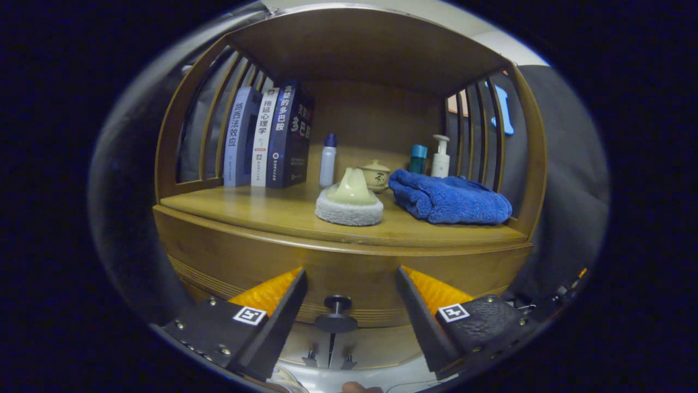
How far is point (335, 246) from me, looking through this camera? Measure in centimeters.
13.9

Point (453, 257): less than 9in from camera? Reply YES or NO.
YES

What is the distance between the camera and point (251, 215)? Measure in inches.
6.3

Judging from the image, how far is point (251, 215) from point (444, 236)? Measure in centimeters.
19.8

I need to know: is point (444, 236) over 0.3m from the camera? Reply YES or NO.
NO

